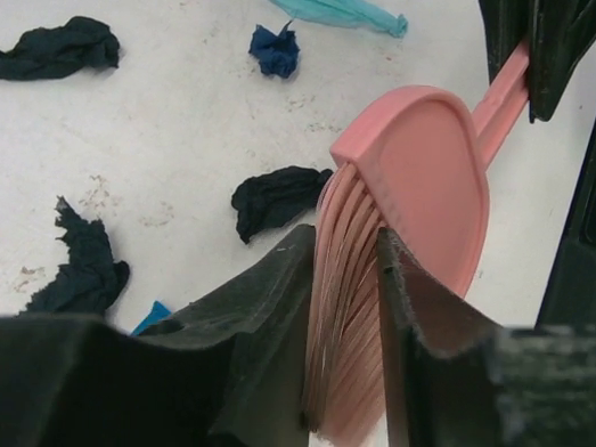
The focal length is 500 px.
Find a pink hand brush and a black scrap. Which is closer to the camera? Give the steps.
Pink hand brush: at (415, 149), depth ~ 15.6 cm
Black scrap: at (52, 53), depth ~ 39.6 cm
Depths: 15.6 < 39.6
Answer: pink hand brush
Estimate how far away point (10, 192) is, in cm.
35.9
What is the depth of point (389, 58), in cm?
48.8
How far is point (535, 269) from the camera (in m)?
0.423
